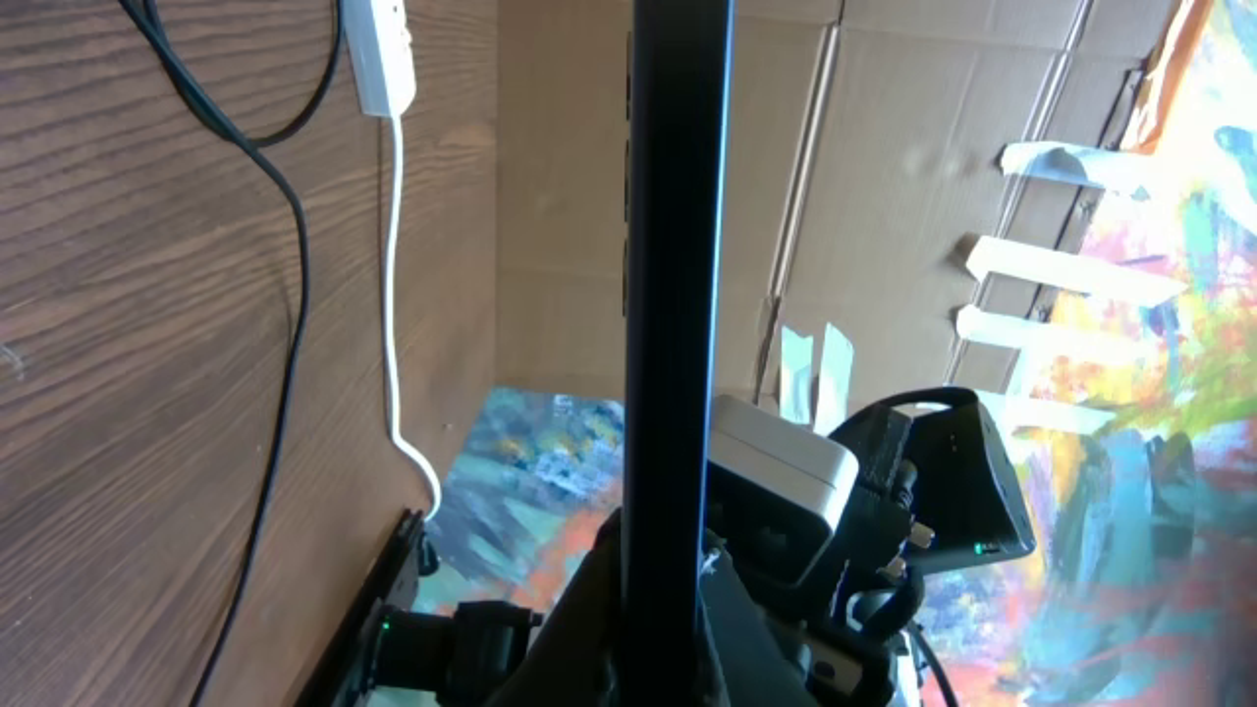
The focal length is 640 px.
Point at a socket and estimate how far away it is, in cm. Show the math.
Pixel: (378, 32)
Edge pixels: (353, 62), (409, 50)
Apparent span = √((409 − 353)² + (62 − 50)²) = 57 px
Real span ≈ 4.3 cm
Distance from the camera = focal length × real span ÷ apparent span = 640 × 4.3 ÷ 57 = 48.3 cm
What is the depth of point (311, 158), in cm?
42.2
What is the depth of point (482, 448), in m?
1.166
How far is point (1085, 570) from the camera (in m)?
1.233
